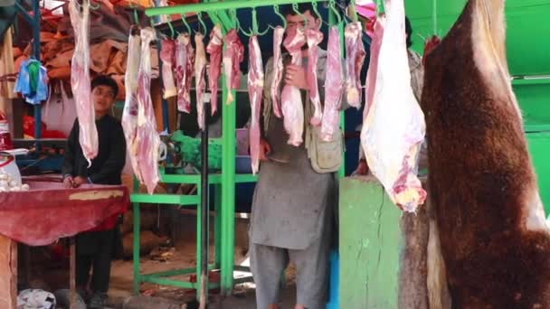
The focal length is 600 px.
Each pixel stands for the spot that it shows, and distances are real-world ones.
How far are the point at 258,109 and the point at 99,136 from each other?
7.75 ft

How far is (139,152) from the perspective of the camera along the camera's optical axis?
3375 millimetres

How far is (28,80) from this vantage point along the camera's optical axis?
6258mm

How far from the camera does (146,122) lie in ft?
11.1

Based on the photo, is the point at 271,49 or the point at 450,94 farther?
the point at 271,49

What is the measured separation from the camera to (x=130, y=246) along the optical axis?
7113mm

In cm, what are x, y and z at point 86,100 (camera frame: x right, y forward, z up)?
(-105, 332, 30)

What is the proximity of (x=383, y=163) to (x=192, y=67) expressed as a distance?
1756 millimetres

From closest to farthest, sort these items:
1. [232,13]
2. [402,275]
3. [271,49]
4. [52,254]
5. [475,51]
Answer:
1. [475,51]
2. [402,275]
3. [232,13]
4. [271,49]
5. [52,254]

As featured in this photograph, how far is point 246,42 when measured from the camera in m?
5.15

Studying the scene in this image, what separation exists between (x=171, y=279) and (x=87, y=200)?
190 centimetres

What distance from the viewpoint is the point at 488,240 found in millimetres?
2809

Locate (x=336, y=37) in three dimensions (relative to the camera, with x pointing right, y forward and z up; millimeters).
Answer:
(327, 3143, 617)

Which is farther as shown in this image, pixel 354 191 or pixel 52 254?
pixel 52 254

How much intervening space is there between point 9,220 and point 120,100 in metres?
4.03

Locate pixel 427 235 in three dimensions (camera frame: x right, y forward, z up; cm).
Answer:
(80, 311, -42)

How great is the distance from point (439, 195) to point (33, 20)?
539cm

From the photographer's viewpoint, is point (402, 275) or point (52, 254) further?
point (52, 254)

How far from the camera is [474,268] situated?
286 centimetres

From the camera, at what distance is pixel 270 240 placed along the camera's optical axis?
3.90 meters

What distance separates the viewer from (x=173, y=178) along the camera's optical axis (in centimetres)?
491

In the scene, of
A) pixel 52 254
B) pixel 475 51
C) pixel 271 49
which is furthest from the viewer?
pixel 52 254

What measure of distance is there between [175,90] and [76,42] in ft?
2.20
